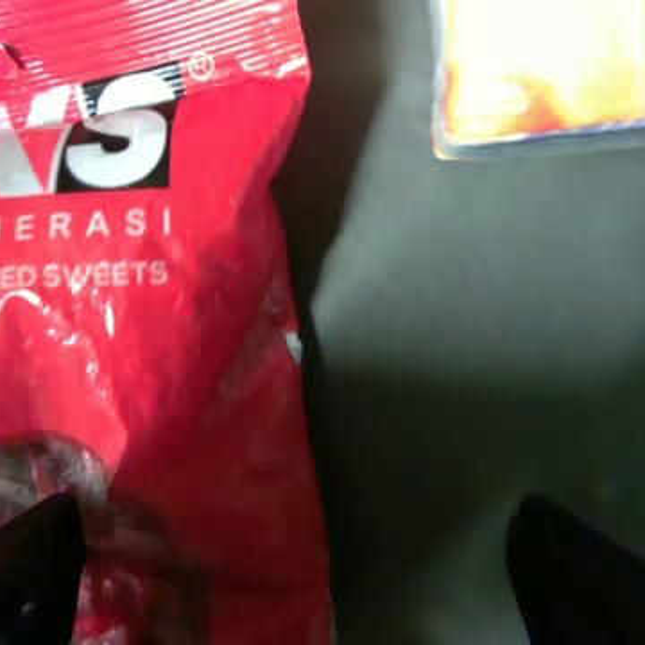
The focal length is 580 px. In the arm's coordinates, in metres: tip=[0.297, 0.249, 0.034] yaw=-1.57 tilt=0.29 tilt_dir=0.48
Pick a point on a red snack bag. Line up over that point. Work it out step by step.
Red snack bag: at (6, 310)
Spot straight below the gripper: (286, 529)
Error right in the picture ≈ -0.038 m
Error up in the picture ≈ 0.037 m
Picture right, in the arm's axes = (cos(yaw), sin(yaw)) = (cos(-1.57), sin(-1.57)) = (0.001, -1.000)
Picture up, in the arm's axes = (-sin(yaw), cos(yaw)) = (1.000, 0.001)
Move = error right · picture right + error up · picture up = -0.038 · (0.001, -1.000) + 0.037 · (1.000, 0.001) = (0.037, 0.038) m
New position = tip + move = (0.297, 0.249) + (0.037, 0.038) = (0.334, 0.287) m
Length of the move = √(0.037² + 0.038²) = 0.053 m
Lined up before moving (within 0.02 m)? 0.053 ≥ 0.02, so no
